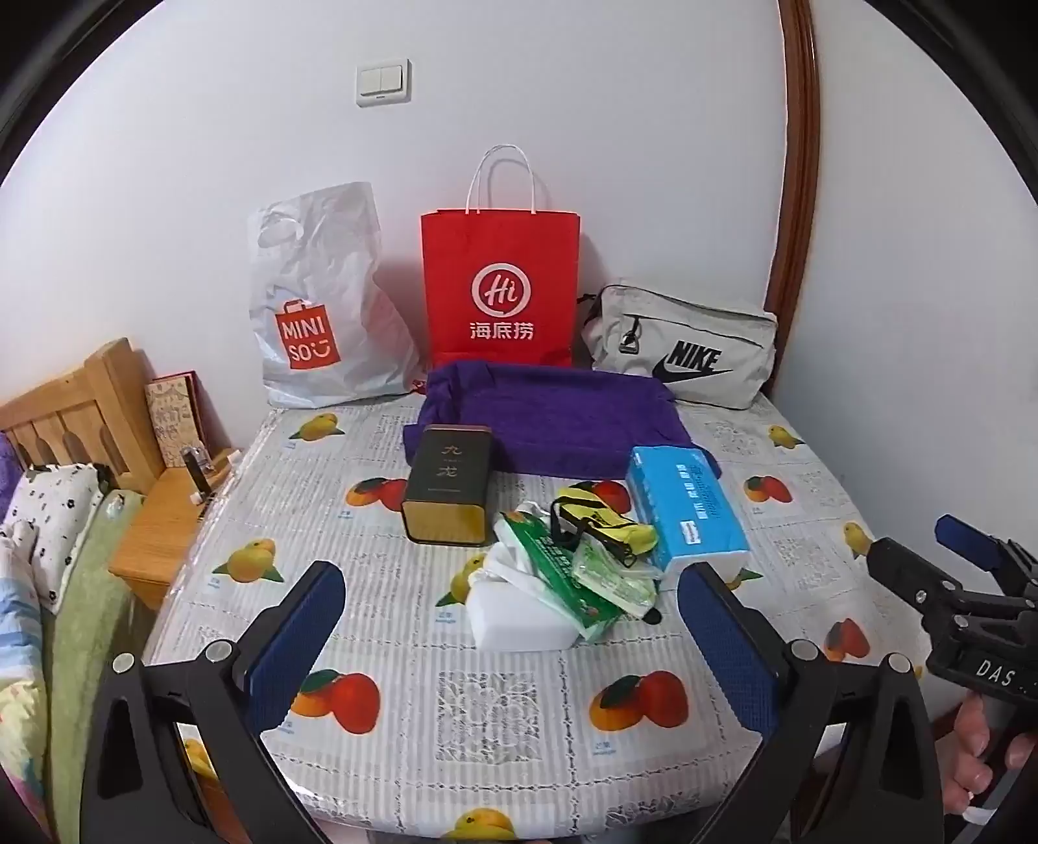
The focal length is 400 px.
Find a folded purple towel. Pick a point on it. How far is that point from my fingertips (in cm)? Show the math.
Where the fingertips would meet: at (512, 554), depth ≈ 13.1 cm
Folded purple towel: at (552, 416), depth ≈ 56.6 cm
Forward = object depth - fingertip depth = 56.6 - 13.1 = 43.5 cm
Right of the fingertips ≈ 5.7 cm
Down from the fingertips ≈ -8.4 cm
Total distance = sqrt(forward^2 + right^2 + down^2) = sqrt(43.5^2 + 5.7^2 + (-8.4)^2) = 44.7 cm
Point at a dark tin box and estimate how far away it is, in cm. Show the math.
Position in the image: (448, 487)
Opposite edges: (407, 483), (488, 487)
Size in the image = sqrt((488 - 407)^2 + (487 - 483)^2) = 81 px
True size ≈ 7.7 cm
Depth = focal length * true size / size in the image = 400 * 7.7 / 81 = 38.0 cm
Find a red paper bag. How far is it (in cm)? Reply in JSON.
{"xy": [500, 286], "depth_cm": 54.7}
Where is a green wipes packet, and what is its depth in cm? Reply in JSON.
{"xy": [564, 580], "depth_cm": 30.5}
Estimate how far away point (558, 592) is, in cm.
29.5
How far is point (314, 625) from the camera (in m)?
0.081
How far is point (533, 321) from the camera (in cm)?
58.1
